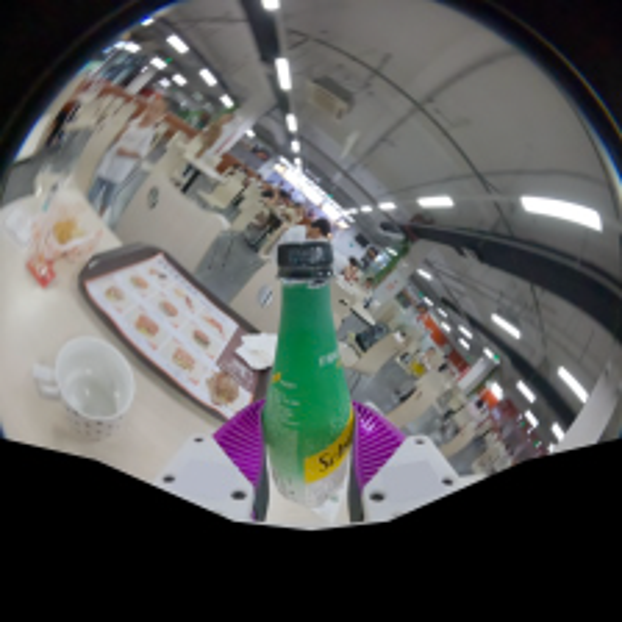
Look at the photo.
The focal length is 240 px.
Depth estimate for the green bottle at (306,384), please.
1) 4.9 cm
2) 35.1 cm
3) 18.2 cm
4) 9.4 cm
4
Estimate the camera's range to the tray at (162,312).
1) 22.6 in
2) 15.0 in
2
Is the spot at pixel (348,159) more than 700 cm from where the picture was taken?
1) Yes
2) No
2
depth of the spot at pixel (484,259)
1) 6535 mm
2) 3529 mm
2
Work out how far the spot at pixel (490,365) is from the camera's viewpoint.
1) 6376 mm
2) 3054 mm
1
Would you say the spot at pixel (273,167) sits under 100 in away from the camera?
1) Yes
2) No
2
